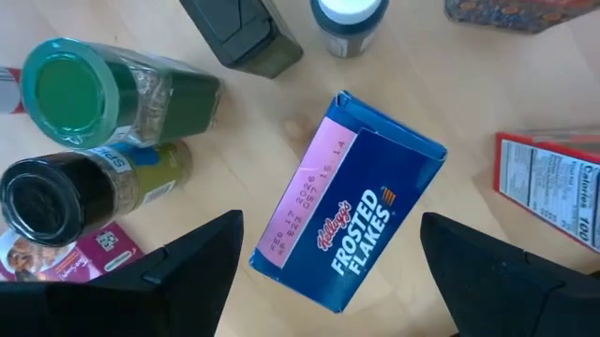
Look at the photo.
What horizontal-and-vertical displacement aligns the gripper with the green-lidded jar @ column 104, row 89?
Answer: 89 millimeters left; 45 millimeters up.
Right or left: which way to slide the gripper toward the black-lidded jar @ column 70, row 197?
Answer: Left.
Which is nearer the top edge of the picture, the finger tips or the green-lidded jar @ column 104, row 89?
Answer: The green-lidded jar @ column 104, row 89.
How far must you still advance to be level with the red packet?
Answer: 42 millimeters.
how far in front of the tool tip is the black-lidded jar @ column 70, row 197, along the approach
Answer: 29 millimeters.
